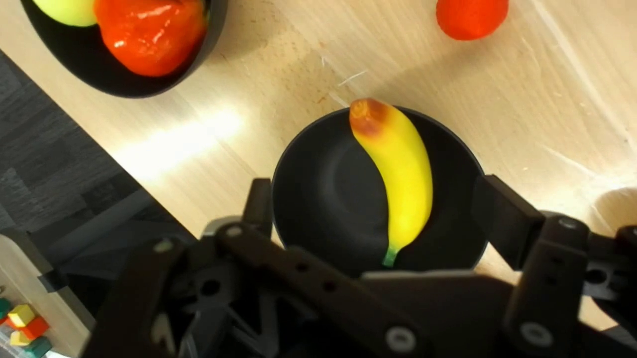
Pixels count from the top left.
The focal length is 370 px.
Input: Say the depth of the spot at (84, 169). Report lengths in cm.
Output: The spot at (84, 169) sits about 160.4cm away.
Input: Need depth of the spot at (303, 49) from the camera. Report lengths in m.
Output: It's roughly 0.309m from the lens.
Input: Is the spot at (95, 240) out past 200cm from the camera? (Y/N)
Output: N
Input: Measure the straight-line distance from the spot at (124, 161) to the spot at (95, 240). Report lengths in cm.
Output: Estimated: 80.7cm.
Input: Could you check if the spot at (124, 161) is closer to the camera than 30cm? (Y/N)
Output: N
